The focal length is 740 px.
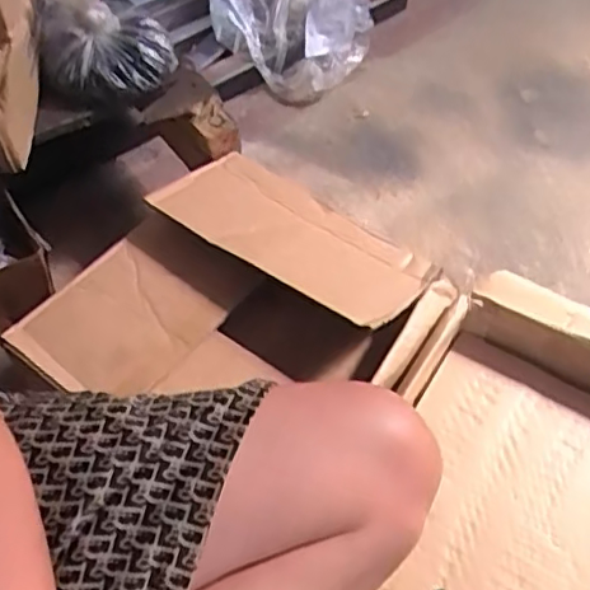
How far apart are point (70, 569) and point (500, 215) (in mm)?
681

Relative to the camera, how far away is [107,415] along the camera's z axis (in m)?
0.469

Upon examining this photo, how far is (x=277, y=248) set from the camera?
2.174ft

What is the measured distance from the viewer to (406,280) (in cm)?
68.1

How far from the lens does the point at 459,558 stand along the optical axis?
1.934 feet

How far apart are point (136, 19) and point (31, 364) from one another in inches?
14.82

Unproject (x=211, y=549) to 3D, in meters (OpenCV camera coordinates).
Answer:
(-0.049, 0.151, 0.438)

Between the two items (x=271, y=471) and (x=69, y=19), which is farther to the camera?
(x=69, y=19)

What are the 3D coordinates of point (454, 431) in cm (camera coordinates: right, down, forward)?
(14.0, 12.0, 65.9)

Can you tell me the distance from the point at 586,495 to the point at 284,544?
1.015 feet

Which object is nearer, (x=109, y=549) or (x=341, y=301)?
(x=109, y=549)

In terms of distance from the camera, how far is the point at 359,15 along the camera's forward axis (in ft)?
3.512

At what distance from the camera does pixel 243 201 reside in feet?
2.498

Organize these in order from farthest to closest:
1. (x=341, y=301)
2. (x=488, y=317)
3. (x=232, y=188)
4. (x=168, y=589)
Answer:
(x=232, y=188)
(x=488, y=317)
(x=341, y=301)
(x=168, y=589)

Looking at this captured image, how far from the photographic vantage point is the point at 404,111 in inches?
40.73

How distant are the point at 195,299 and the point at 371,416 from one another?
0.251 metres

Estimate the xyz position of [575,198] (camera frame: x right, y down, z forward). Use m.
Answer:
(0.354, -0.122, 0.943)

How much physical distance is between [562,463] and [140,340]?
0.382 meters

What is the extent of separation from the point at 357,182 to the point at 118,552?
0.615m

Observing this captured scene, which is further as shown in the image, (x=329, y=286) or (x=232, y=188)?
(x=232, y=188)

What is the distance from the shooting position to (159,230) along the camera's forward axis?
70.5 cm

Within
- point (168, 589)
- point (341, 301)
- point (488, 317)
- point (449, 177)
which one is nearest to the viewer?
point (168, 589)

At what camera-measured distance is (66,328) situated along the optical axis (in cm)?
65.2
